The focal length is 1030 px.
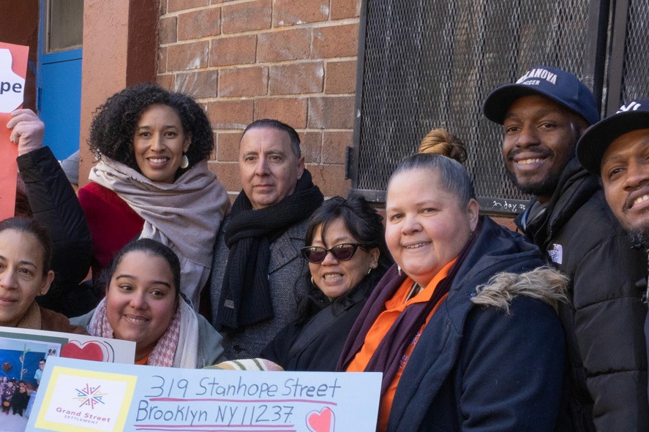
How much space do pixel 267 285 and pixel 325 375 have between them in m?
1.22

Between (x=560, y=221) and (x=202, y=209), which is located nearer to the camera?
(x=560, y=221)

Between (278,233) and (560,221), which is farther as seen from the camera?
(278,233)

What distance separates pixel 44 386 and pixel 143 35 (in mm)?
3219

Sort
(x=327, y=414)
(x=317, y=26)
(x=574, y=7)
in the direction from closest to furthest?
(x=327, y=414) → (x=574, y=7) → (x=317, y=26)

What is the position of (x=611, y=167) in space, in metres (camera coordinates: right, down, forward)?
(0.63, -0.10, 2.41)

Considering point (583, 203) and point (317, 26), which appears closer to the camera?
point (583, 203)

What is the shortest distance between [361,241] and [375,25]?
143cm

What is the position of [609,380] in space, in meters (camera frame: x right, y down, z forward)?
(0.63, 0.37, 2.36)

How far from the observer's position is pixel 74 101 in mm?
6974

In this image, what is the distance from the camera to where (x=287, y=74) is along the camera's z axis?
15.2 ft

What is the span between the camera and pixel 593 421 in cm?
254

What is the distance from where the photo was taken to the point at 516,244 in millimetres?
2651

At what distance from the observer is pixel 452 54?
3.99 meters

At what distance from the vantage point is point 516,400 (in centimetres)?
238

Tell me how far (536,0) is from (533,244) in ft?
4.15

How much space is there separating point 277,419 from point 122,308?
2.76 feet

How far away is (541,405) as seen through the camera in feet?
7.95

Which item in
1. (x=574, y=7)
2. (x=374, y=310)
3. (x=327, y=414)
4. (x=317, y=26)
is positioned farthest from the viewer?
(x=317, y=26)

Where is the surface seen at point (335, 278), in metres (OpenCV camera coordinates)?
(0.03, 0.19, 3.13)

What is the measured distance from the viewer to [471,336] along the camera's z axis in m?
2.46

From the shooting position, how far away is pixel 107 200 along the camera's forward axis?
3.96 meters

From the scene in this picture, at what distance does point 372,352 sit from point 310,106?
2023mm
